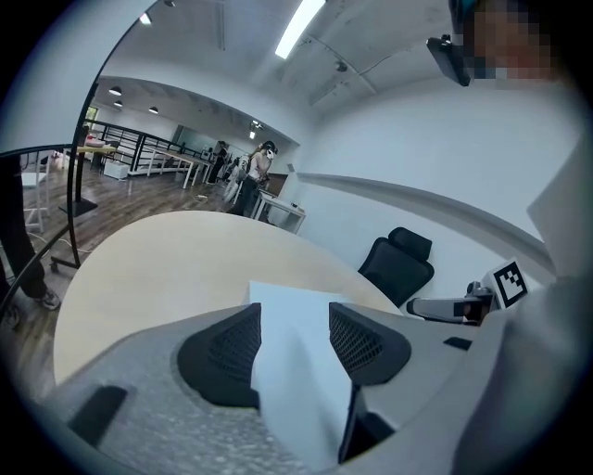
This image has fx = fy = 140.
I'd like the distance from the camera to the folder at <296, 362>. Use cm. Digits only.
12.6
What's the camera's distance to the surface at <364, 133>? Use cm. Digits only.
153.2
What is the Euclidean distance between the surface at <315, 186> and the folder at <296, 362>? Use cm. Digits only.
258.5
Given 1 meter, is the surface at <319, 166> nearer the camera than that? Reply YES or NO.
NO
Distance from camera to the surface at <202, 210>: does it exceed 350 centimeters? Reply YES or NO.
NO
